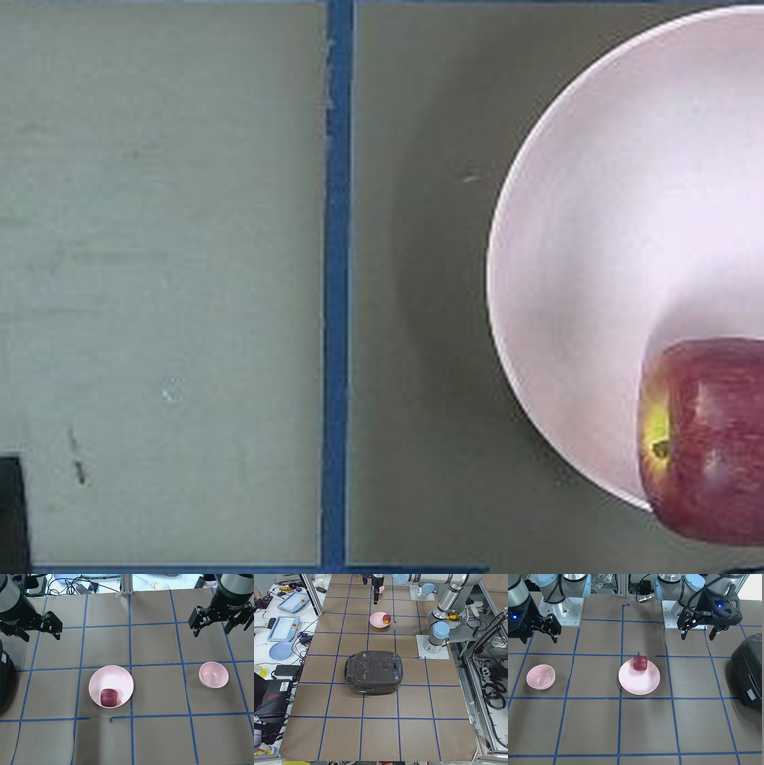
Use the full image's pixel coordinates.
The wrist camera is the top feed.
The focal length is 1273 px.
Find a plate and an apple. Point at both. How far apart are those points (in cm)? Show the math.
Plate: at (757, 186), depth: about 49.2 cm
Apple: at (746, 439), depth: about 42.9 cm
Gap in the image plane: about 8.9 cm
Depth gap = 49.2 - 42.9 = 6.3 cm
Distance = sqrt(gap in the image plane^2 + depth gap^2) = sqrt(8.9^2 + 6.3^2) = 10.9 cm
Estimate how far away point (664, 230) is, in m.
0.494
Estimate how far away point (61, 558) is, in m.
0.515
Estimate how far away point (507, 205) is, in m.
0.468
